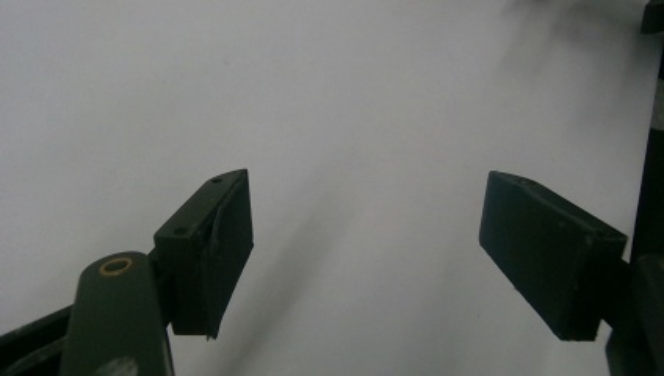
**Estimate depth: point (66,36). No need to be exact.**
~18 centimeters

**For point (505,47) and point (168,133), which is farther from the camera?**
point (505,47)

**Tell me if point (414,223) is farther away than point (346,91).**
no

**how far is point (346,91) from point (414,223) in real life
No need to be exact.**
~9 centimeters

